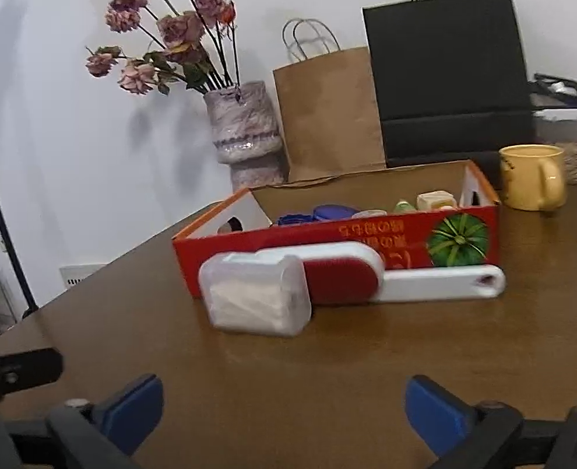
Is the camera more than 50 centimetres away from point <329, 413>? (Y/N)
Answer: N
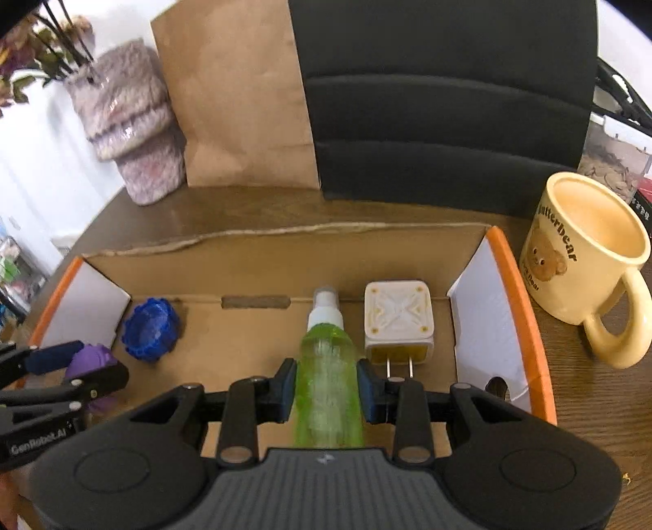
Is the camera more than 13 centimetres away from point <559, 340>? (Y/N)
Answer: Y
